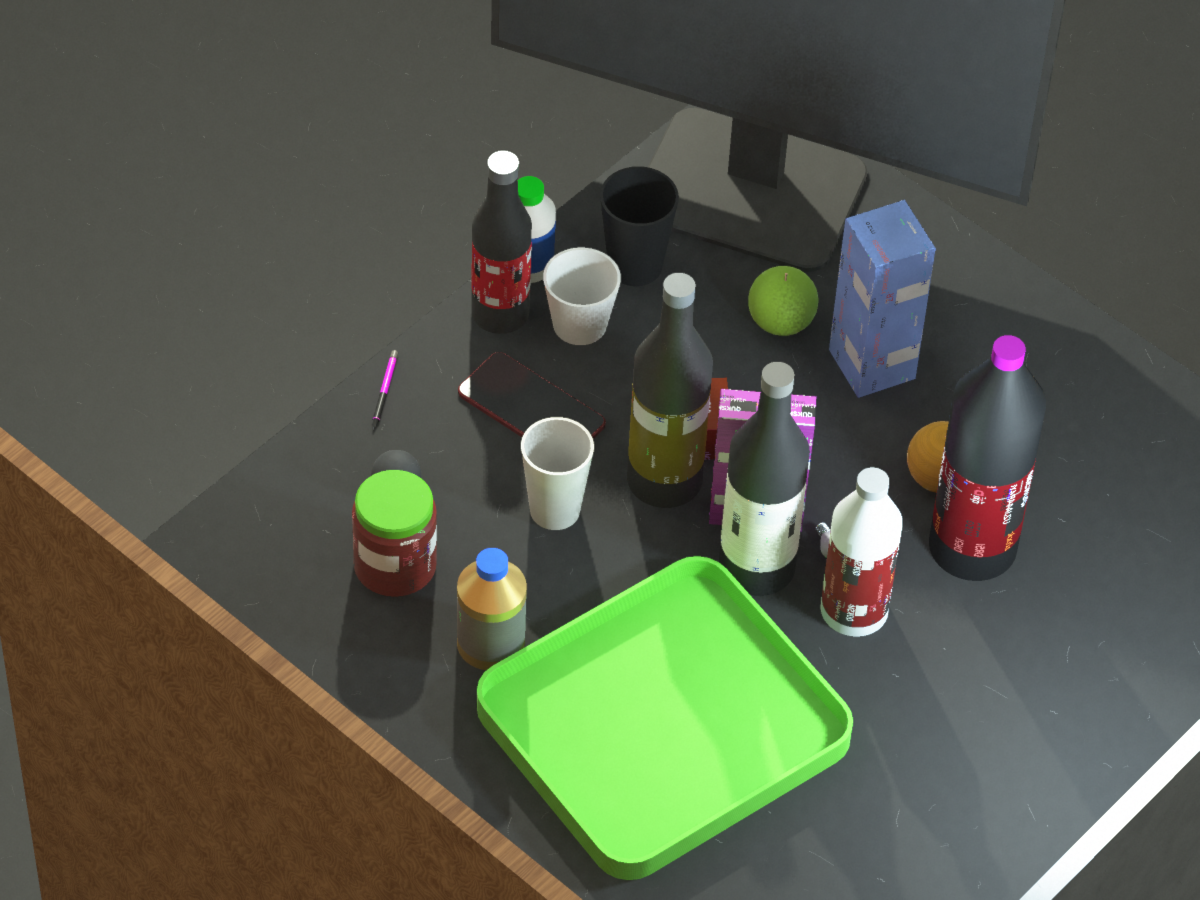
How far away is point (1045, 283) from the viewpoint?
408.2 centimetres

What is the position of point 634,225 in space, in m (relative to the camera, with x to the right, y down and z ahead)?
(0.035, -0.228, 3.967)

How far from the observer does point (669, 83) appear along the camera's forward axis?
405.6 cm

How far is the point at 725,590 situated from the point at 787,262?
0.425 m

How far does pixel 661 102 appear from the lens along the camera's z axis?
17.127ft

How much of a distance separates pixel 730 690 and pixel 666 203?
559 millimetres

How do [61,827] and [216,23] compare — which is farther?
[216,23]

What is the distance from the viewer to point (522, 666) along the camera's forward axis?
147.94 inches

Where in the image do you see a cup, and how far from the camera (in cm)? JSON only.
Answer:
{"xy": [638, 221], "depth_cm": 406.7}

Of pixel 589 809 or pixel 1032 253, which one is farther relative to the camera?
pixel 1032 253

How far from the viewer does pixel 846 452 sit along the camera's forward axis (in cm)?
393.8

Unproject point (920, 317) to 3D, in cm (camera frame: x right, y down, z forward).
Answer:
(32.1, -13.3, 391.6)

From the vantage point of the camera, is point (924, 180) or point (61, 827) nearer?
point (61, 827)

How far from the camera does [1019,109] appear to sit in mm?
3896

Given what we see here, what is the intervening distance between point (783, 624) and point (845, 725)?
0.137 metres

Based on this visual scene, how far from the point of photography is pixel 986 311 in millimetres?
4057

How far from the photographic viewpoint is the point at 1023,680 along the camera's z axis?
3777 millimetres

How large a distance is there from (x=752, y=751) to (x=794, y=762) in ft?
0.135
